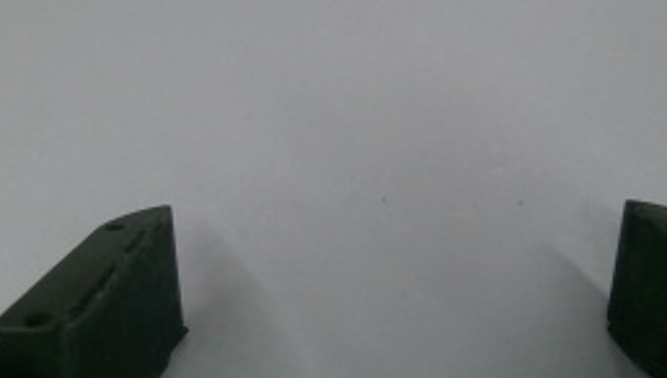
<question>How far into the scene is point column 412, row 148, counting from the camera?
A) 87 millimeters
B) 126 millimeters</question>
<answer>B</answer>
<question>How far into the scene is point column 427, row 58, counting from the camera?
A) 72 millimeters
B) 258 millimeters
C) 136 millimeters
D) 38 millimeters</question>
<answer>C</answer>
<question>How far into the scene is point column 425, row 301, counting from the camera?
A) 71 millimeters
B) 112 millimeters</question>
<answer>B</answer>
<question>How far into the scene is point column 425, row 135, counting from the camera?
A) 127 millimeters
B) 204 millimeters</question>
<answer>A</answer>
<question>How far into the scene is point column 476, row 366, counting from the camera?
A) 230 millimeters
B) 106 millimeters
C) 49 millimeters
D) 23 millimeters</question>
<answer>B</answer>
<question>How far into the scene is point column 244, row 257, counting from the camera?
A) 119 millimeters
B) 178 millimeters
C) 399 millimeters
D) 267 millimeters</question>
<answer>A</answer>
